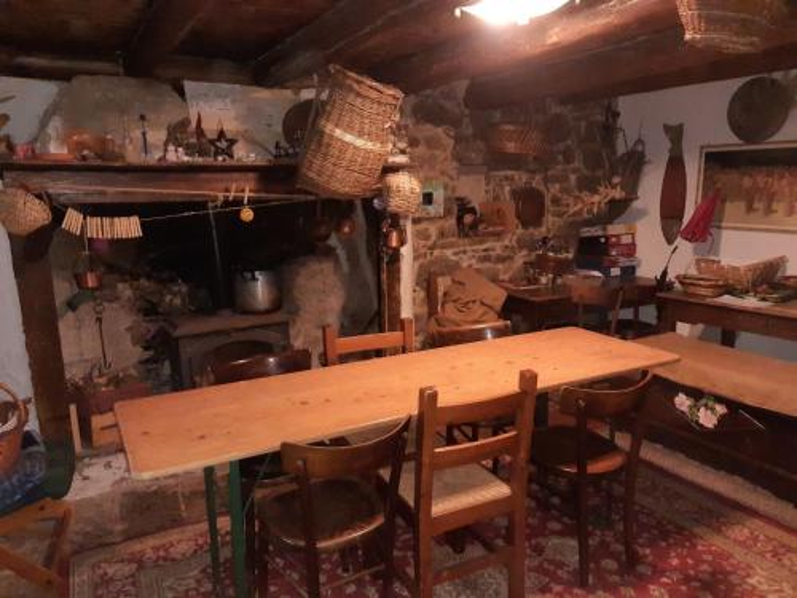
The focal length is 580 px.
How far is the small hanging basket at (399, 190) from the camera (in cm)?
332.6
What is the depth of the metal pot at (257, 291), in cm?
380.7
